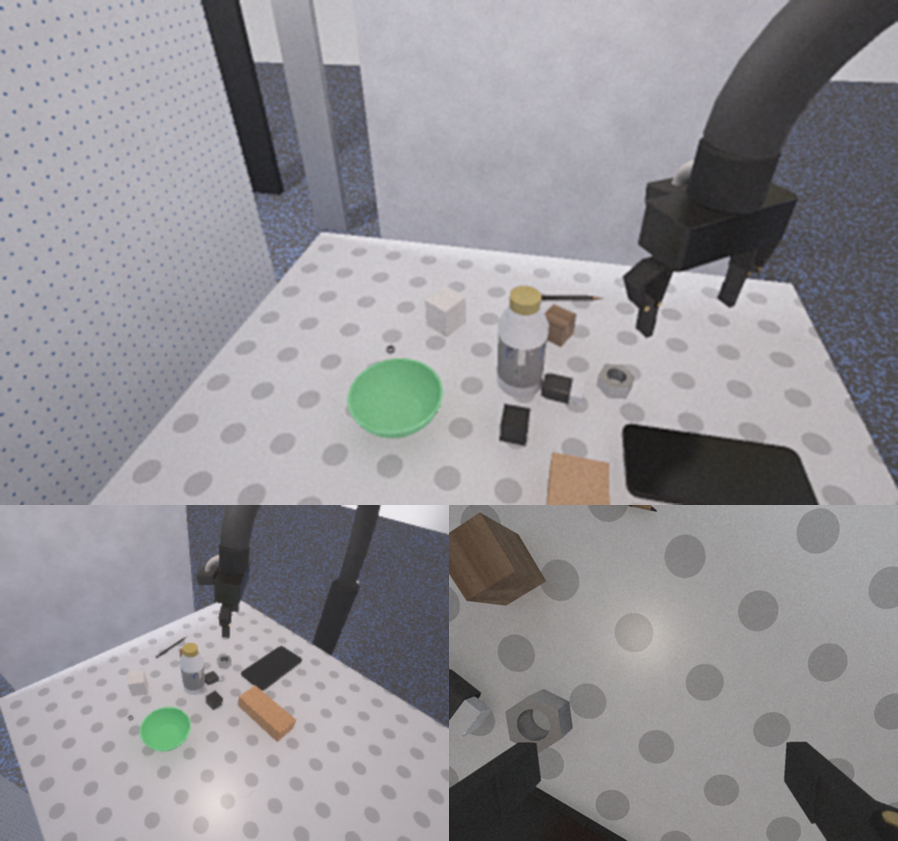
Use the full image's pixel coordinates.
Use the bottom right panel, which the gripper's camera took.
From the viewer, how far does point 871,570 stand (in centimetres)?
15.3

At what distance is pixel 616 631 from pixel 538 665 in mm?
56

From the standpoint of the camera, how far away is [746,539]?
0.152m

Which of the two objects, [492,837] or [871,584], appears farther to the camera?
[492,837]

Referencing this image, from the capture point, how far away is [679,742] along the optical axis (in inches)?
6.89

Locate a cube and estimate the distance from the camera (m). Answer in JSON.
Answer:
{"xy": [491, 562], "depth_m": 0.129}

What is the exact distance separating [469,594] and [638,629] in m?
0.087

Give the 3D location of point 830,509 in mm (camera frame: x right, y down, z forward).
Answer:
(88, -92, 148)

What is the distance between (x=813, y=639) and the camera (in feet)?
0.527

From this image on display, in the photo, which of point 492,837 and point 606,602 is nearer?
point 606,602

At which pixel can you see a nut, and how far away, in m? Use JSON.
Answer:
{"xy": [528, 725], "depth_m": 0.168}

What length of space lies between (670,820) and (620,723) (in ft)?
0.263

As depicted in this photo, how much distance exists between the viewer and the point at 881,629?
0.520ft

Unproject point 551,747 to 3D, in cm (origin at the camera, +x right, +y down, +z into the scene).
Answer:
(-8.3, 5.0, 17.8)

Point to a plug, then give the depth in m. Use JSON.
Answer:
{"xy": [465, 706], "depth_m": 0.159}

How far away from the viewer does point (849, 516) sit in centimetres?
14.8

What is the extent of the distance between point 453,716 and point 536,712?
0.150 ft

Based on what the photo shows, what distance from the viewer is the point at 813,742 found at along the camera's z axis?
6.78 inches

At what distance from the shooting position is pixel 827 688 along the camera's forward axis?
0.166 meters
